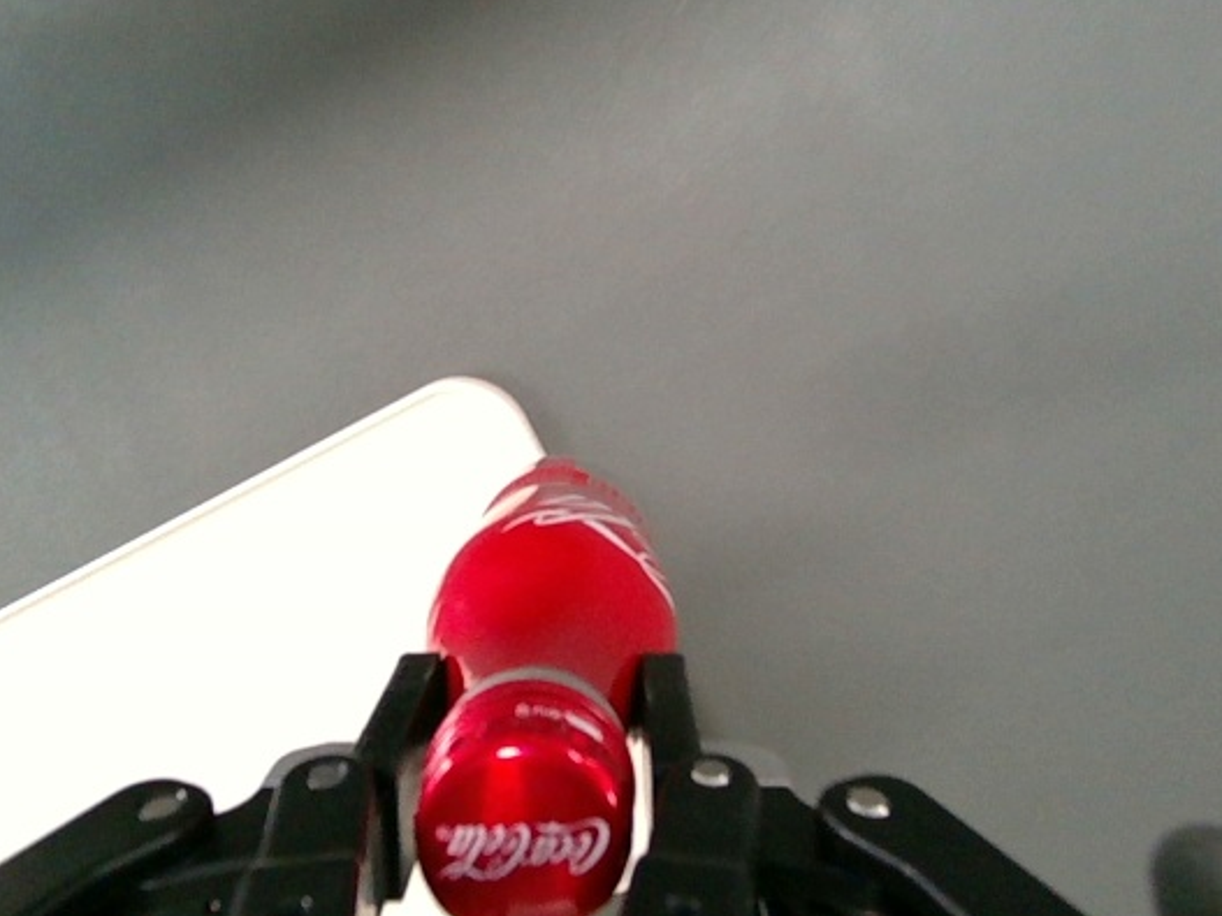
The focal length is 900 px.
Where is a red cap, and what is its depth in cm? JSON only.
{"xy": [525, 789], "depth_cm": 10.6}
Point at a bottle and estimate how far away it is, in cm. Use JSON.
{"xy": [553, 604], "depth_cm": 15.2}
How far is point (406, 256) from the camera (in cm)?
42.7
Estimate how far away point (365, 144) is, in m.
0.42
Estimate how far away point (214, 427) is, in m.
0.44
